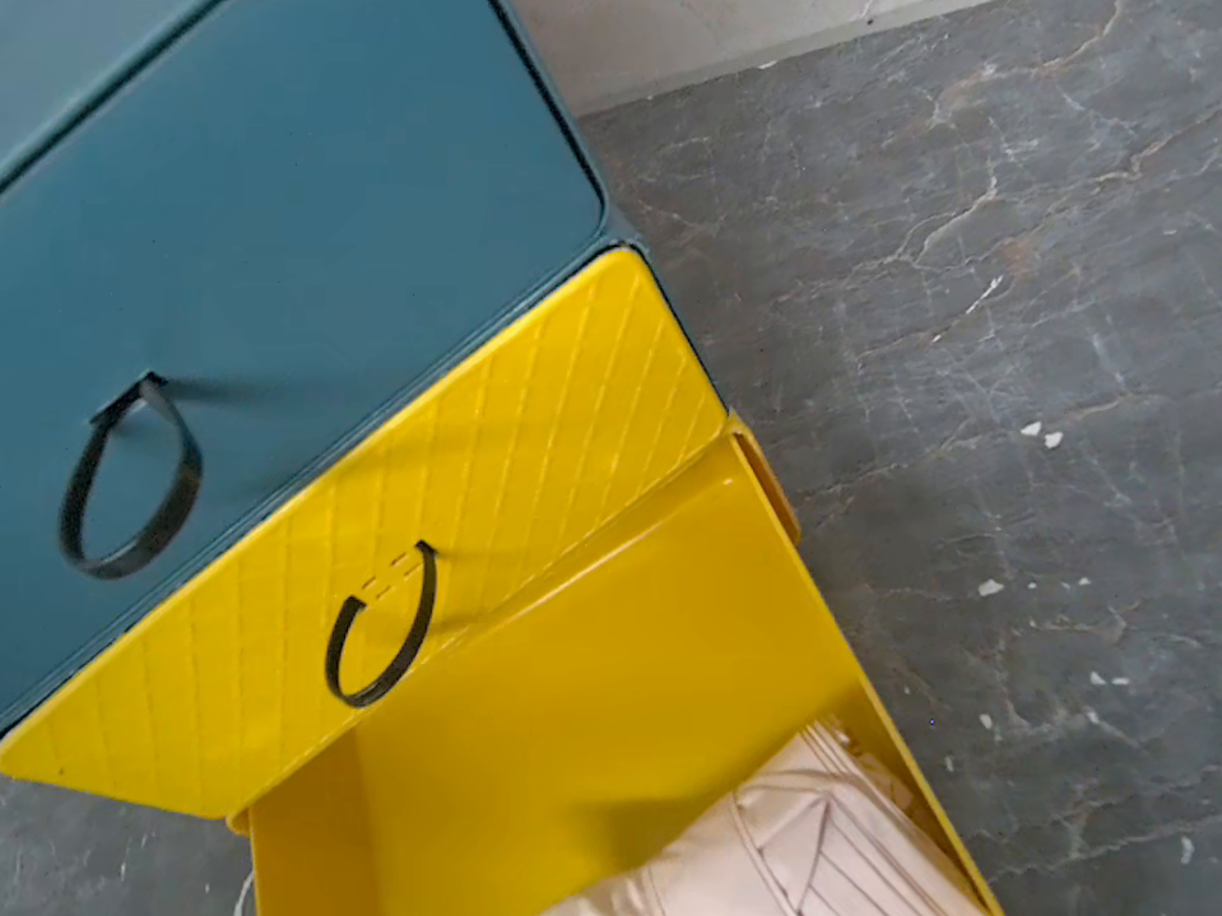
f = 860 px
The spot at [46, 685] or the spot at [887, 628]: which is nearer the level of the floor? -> the spot at [887, 628]
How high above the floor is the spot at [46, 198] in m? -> about 0.219 m
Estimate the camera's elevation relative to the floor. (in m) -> about 0.264 m
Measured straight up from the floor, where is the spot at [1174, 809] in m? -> about 0.000 m
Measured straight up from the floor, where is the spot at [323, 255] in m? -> about 0.186 m
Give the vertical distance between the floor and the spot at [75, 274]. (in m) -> about 0.209 m
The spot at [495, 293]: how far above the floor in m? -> about 0.158 m
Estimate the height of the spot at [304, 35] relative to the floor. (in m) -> about 0.214 m
